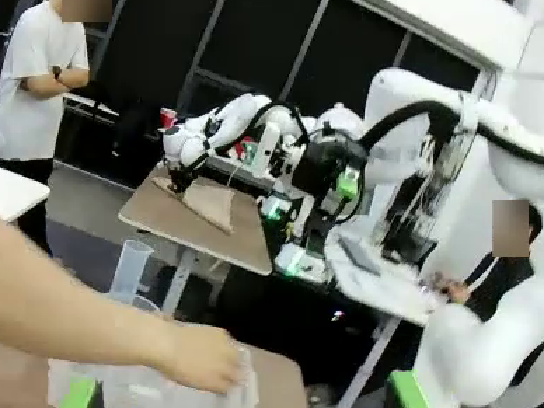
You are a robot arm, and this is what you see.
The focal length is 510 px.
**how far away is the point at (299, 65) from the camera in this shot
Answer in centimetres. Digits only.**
489.4

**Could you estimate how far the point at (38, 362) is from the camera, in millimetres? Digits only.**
668

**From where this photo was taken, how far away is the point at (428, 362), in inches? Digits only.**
32.5

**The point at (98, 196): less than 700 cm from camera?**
Yes.

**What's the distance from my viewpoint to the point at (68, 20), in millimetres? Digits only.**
2113

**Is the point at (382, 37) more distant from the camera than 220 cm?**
Yes.

